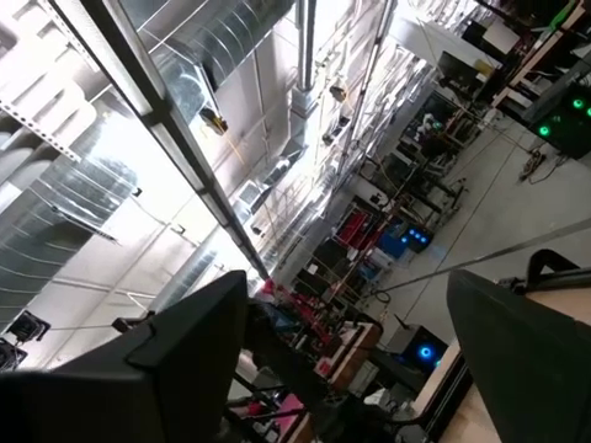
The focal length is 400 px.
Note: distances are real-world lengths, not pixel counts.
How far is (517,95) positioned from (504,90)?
169 millimetres

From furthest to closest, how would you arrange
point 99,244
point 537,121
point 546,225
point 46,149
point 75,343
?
point 75,343 > point 99,244 > point 537,121 > point 546,225 > point 46,149

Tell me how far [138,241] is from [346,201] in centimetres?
285.9

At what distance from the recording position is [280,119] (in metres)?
5.130

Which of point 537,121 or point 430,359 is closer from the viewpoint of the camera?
point 430,359

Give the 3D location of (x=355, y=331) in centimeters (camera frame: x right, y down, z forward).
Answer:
(33.2, 60.7, 219.8)

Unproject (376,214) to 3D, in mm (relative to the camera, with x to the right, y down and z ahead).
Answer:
(1159, -99, 5675)

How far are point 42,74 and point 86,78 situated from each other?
41.1 cm

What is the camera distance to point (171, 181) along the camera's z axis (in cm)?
399.9

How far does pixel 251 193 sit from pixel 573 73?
12.330 ft

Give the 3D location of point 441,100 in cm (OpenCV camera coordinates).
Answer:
(203.3, -168.8, 543.8)

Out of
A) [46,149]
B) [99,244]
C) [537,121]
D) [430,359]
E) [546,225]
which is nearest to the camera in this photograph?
[46,149]

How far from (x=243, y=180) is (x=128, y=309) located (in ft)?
6.689

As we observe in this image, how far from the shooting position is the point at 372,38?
17.391 feet

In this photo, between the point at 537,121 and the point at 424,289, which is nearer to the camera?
the point at 537,121

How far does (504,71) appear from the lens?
11.461 feet

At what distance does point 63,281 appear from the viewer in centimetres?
349.1

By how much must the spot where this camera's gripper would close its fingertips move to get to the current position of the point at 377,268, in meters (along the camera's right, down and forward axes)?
(1.168, 0.662, 5.603)

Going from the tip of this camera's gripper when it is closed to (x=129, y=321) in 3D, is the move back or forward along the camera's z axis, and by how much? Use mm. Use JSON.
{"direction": "forward", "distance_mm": 2117}

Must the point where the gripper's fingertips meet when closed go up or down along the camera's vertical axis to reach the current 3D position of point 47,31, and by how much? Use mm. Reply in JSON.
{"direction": "up", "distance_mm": 970}

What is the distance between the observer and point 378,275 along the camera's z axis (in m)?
5.724

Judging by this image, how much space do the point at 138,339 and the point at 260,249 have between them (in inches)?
222.76

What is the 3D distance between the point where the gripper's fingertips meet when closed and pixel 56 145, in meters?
2.435

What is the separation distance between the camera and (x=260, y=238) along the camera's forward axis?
5.698 meters

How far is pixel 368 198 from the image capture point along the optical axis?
18.658 ft

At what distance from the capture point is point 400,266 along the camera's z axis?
5877 mm

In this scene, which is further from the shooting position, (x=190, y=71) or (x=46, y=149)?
(x=190, y=71)
